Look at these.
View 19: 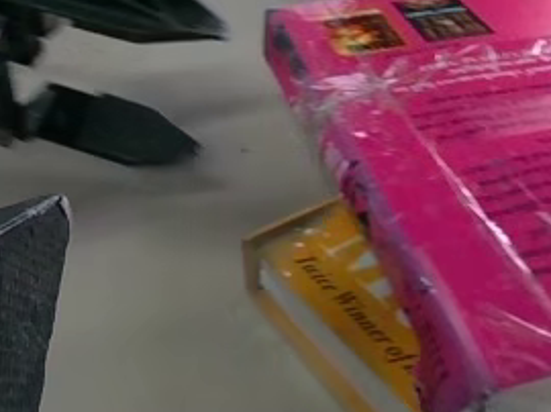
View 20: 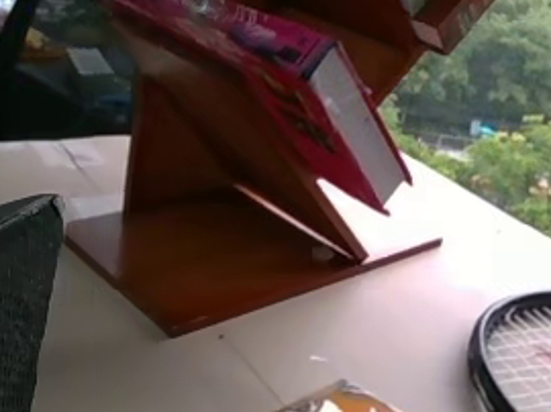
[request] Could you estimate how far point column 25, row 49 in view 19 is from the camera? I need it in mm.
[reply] 310 millimetres
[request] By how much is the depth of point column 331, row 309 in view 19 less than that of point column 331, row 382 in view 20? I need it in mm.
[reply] 246 millimetres
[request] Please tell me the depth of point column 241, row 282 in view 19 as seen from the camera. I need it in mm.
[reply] 291 millimetres
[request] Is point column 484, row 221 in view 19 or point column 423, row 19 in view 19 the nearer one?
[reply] Point column 484, row 221 in view 19
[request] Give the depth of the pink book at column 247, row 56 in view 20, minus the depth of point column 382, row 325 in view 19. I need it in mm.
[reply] 197 millimetres
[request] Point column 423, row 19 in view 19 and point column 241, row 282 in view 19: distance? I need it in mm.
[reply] 136 millimetres
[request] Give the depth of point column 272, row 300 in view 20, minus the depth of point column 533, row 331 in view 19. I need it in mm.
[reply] 362 millimetres
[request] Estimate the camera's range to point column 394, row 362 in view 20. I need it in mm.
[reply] 520 millimetres
